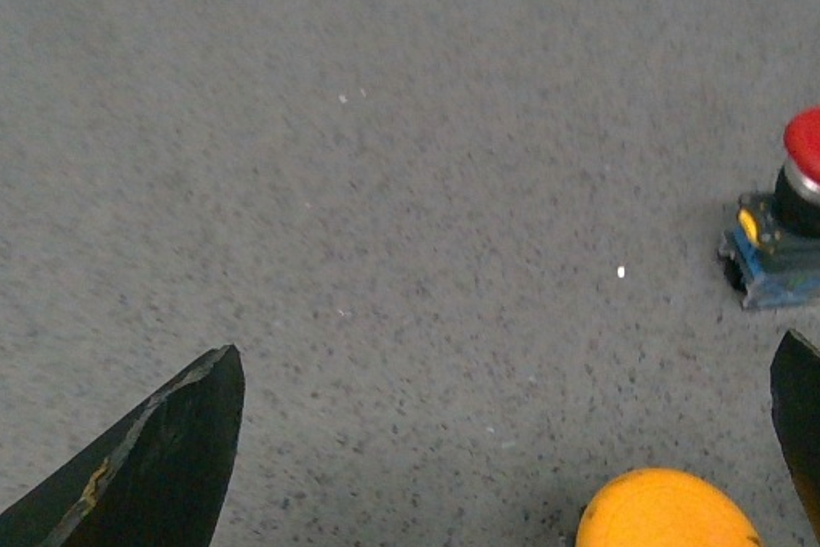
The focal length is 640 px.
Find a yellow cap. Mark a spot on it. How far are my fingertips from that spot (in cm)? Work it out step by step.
Where the fingertips would meet: pixel (493, 361), depth: about 10.2 cm
Yellow cap: pixel (660, 536), depth: about 12.9 cm
Forward = object depth - fingertip depth = 12.9 - 10.2 = 2.7 cm
Right of the fingertips: about 3.6 cm
Down from the fingertips: about 4.2 cm
Straight-line distance = sqrt(forward^2 + right^2 + down^2) = sqrt(2.7^2 + 3.6^2 + 4.2^2) = 6.2 cm
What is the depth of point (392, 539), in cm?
19.9
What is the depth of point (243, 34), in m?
0.392
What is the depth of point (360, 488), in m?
0.210
